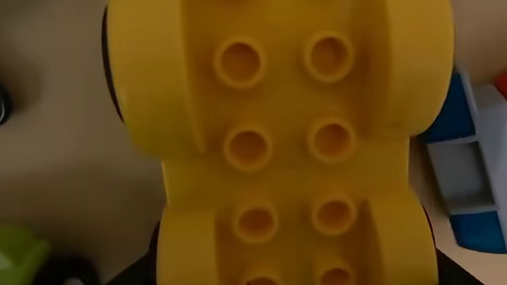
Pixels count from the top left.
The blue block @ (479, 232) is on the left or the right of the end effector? right
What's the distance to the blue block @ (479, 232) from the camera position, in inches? 3.7 inches
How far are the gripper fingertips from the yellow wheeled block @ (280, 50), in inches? 2.3 inches
